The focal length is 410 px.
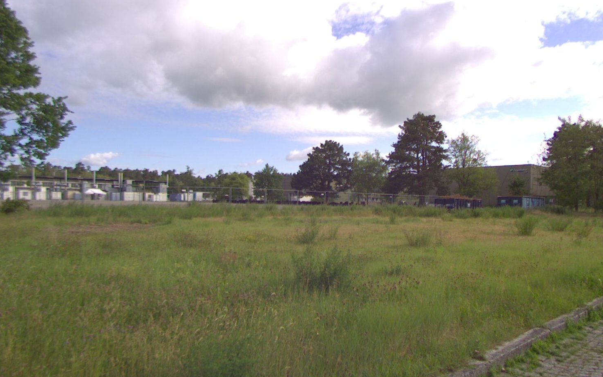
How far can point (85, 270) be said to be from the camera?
612cm

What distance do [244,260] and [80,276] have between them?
3.05 m

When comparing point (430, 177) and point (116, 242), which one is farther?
point (430, 177)

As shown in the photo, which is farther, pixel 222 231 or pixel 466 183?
pixel 466 183

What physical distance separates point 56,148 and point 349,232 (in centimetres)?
1666

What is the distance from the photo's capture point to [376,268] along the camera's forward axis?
25.7ft

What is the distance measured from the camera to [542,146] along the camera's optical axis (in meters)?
44.0

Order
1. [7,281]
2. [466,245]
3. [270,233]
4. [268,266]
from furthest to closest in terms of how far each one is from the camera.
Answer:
1. [270,233]
2. [466,245]
3. [268,266]
4. [7,281]

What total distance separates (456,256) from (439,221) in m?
16.1

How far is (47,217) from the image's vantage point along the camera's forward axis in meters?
19.3

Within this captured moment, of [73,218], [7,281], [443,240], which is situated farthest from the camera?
[73,218]

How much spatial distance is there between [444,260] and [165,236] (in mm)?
8492

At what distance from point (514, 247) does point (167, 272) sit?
1027 centimetres

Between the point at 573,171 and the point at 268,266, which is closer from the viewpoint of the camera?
the point at 268,266

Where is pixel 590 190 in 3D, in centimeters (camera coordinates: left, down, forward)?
(-2830, 24, 3978)

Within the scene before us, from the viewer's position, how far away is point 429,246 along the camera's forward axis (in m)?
12.4

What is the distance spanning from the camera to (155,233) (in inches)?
537

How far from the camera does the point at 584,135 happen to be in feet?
134

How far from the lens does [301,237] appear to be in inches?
503

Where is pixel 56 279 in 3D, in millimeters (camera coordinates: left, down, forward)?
(3233, 1161, 5351)

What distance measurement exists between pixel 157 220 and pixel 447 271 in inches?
612

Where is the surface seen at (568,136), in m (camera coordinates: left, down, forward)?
(-27.12, -5.06, 41.52)

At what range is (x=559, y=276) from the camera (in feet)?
21.8
